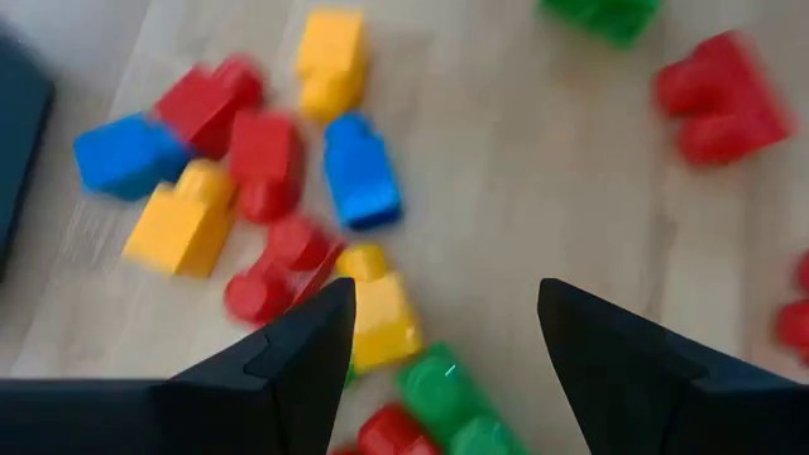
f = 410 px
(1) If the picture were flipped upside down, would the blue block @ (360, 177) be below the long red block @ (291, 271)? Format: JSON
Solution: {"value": "yes"}
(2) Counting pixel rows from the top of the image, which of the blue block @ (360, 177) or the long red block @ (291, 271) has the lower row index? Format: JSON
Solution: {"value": "the blue block"}
